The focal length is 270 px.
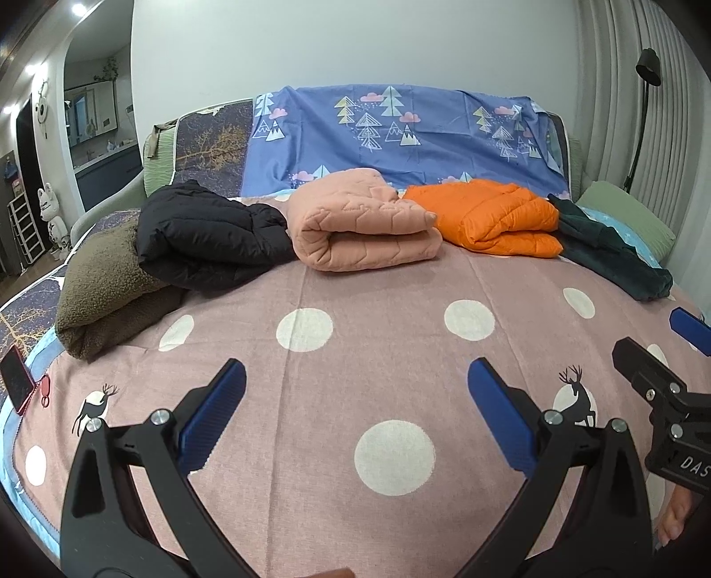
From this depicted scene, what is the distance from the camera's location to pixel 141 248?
278 mm

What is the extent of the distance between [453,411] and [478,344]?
3.64 inches

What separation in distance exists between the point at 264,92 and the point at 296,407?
1.334m

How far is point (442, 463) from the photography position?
185 millimetres

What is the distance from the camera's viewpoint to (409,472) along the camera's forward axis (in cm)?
18.2

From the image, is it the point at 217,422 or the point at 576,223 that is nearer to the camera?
the point at 217,422

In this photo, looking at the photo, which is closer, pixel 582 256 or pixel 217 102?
pixel 582 256

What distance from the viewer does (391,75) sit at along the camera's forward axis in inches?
38.15

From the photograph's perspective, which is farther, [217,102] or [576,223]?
[217,102]

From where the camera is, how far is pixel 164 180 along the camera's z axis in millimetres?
1082

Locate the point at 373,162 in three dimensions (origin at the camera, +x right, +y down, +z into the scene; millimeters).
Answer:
(62, -477, 1013)

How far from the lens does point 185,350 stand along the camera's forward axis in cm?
29.5

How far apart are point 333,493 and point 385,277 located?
0.946 ft

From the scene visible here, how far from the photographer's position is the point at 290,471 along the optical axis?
0.601 feet

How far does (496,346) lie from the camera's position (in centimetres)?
27.9

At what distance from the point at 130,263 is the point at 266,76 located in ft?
3.825

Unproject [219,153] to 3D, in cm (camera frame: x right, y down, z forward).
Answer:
(-63.4, -59.4, 103.7)
